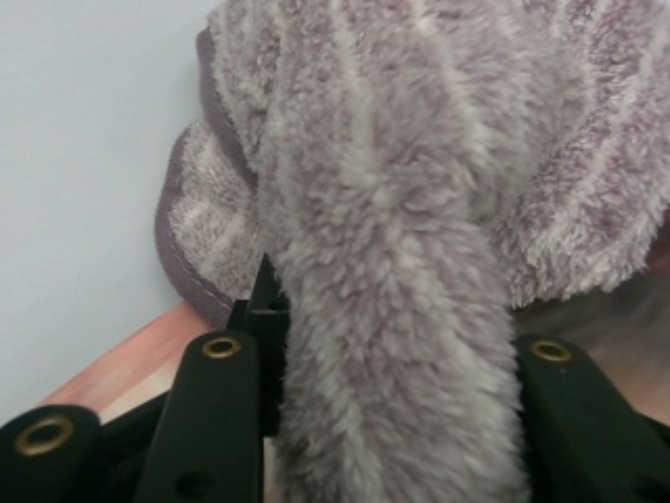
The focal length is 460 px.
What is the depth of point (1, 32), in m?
0.191
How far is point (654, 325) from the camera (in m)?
0.109
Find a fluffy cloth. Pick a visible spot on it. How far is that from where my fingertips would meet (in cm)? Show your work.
Where the fingertips would meet: at (353, 282), depth: about 11.4 cm
Fluffy cloth: at (430, 151), depth: about 7.5 cm
Ahead = object depth - fingertip depth = 7.5 - 11.4 = -3.9 cm
Right of the fingertips: about 1.0 cm
Down from the fingertips: about -2.4 cm
Straight-line distance = sqrt(ahead^2 + right^2 + down^2) = sqrt((-3.9)^2 + 1.0^2 + (-2.4)^2) = 4.7 cm
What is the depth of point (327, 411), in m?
0.067
